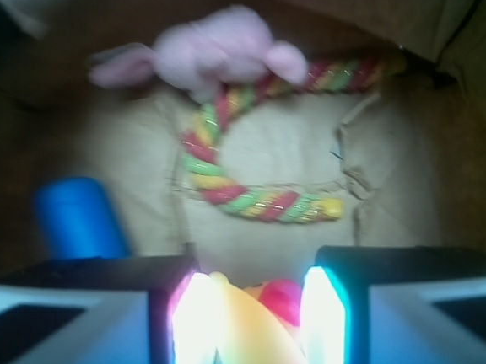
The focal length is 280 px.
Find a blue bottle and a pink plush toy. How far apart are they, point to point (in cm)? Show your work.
Blue bottle: at (78, 218), depth ~ 13.8 cm
Pink plush toy: at (209, 48), depth ~ 13.5 cm
Difference in the image plane ~ 10.7 cm
Depth difference = 13.8 - 13.5 = 0.3 cm
Total distance = sqrt(difference in the image plane**2 + depth difference**2) = sqrt(10.7**2 + 0.3**2) = 10.7 cm
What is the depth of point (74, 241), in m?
0.137
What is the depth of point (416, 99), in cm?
16.9
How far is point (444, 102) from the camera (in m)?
0.153
